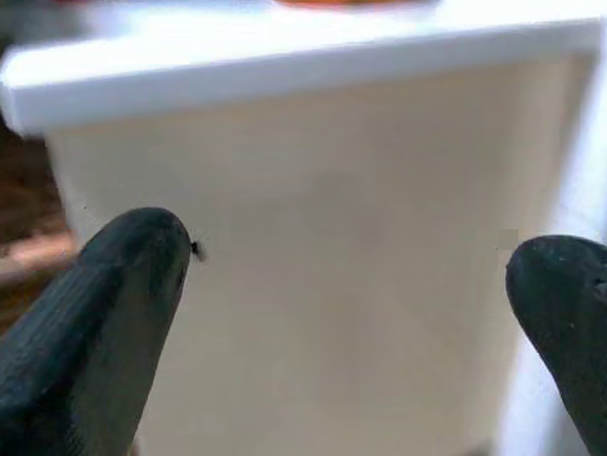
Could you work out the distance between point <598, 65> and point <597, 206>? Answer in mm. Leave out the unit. 163
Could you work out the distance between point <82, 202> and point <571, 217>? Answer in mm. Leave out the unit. 541
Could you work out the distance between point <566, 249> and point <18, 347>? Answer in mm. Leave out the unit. 81
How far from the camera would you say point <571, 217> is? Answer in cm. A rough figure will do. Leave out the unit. 62
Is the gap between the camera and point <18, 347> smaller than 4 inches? Yep.
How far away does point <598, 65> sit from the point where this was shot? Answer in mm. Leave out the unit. 532
